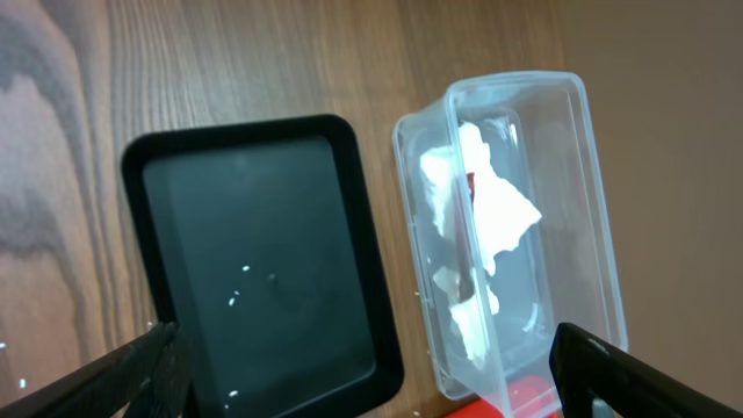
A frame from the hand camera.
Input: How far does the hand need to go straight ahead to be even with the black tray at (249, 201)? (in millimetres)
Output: Approx. 238 millimetres.
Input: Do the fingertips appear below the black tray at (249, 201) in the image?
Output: Yes.
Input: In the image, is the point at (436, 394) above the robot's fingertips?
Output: No.
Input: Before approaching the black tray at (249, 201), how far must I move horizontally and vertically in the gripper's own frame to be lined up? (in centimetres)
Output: It's 11.1 centimetres to the left and 7.1 centimetres down.
